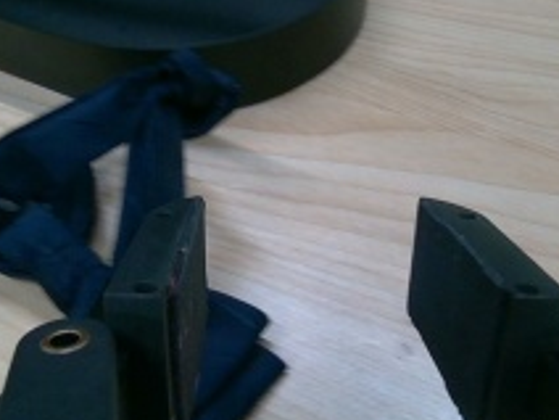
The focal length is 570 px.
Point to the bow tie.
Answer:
(88, 217)

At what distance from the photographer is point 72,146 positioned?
163 millimetres

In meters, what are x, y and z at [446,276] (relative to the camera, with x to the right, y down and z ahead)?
(0.027, 0.011, 0.093)

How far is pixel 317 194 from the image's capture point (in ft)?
0.61

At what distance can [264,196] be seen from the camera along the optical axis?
0.19 meters

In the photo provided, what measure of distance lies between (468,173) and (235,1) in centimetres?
13.2

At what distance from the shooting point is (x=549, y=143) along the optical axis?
19.8 cm

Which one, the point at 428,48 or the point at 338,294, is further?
the point at 428,48

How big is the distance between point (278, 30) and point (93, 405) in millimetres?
158

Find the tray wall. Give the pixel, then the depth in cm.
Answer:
(104,51), 19.1 cm

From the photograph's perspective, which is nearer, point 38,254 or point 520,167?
point 38,254

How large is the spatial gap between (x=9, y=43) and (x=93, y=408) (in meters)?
0.19

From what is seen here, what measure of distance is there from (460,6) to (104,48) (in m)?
0.15

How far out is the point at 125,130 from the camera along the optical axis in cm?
16.6

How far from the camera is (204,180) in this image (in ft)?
0.63

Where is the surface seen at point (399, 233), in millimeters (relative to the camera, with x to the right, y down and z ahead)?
(36, 7, 175)

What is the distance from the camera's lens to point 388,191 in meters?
0.19

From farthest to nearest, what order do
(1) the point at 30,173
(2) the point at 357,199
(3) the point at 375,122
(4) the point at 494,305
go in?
(3) the point at 375,122
(2) the point at 357,199
(1) the point at 30,173
(4) the point at 494,305

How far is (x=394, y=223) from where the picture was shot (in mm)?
178
